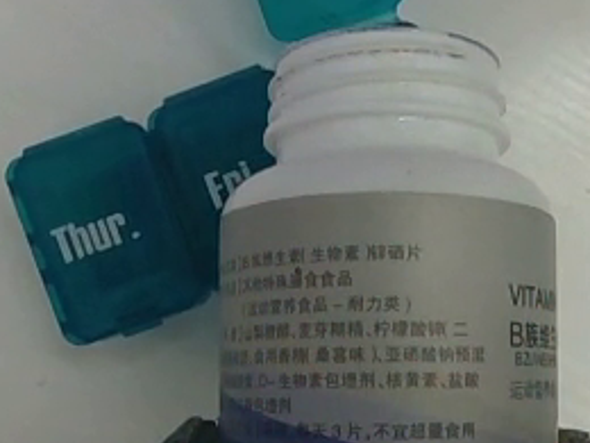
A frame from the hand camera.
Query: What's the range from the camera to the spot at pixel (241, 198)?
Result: 12.7 cm
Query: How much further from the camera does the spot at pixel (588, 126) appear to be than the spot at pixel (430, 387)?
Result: 8.9 cm
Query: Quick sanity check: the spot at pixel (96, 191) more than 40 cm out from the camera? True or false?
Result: false
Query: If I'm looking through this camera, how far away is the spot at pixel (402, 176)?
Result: 11.5 cm
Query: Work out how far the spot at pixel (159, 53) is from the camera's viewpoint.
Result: 20.6 cm
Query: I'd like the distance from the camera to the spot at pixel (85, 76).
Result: 20.6 cm
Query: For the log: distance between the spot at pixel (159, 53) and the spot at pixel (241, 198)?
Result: 8.8 cm
